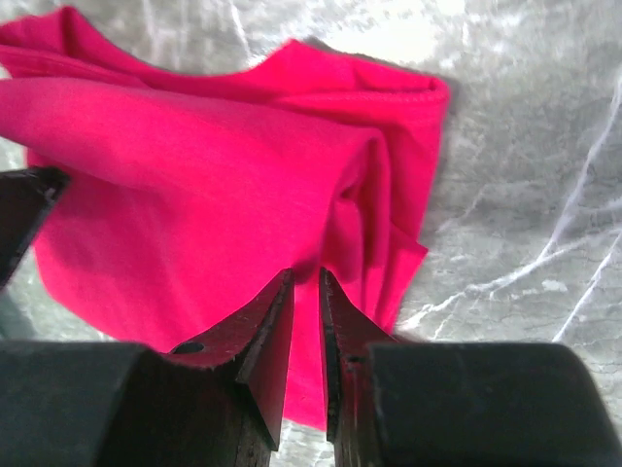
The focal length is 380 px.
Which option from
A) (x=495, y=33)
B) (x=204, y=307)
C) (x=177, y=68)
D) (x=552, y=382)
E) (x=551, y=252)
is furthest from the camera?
(x=204, y=307)

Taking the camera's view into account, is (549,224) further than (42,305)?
No

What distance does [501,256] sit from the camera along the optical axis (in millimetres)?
162

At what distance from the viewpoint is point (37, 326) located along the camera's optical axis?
40.0 cm

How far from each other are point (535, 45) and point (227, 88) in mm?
125

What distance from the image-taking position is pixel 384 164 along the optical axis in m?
0.149

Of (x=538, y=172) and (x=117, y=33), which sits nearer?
(x=538, y=172)

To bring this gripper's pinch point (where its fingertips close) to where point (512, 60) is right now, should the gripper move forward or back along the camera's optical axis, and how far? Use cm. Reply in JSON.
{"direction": "back", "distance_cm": 1.9}

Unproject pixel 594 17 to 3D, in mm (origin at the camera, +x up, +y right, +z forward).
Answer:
(66, 85, 117)

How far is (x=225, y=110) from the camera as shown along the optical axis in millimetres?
147

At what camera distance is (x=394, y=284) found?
177 millimetres

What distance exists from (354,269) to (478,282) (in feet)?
0.191

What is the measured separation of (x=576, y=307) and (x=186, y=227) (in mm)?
186

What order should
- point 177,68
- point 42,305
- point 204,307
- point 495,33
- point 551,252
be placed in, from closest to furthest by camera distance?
point 495,33
point 551,252
point 177,68
point 204,307
point 42,305

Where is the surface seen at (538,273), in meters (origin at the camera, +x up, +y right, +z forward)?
(-0.018, 0.092, 0.158)

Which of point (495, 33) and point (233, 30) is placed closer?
point (495, 33)

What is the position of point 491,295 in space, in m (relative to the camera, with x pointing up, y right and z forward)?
(-0.029, 0.078, 0.171)

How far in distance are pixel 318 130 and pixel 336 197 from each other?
0.025m

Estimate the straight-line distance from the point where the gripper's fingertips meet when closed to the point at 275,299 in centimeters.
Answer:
3.8

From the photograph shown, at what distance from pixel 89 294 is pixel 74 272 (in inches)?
0.68

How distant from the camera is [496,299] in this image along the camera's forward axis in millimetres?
171

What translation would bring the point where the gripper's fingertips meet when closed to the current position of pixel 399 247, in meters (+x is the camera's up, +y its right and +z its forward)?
(0.011, 0.041, 0.018)

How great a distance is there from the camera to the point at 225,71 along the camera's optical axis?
17.8 cm

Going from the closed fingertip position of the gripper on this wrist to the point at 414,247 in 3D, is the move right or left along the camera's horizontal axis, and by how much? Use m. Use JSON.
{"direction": "right", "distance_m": 0.047}

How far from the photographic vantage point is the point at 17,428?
30 mm

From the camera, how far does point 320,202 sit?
5.31 inches

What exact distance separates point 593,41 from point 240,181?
0.414 ft
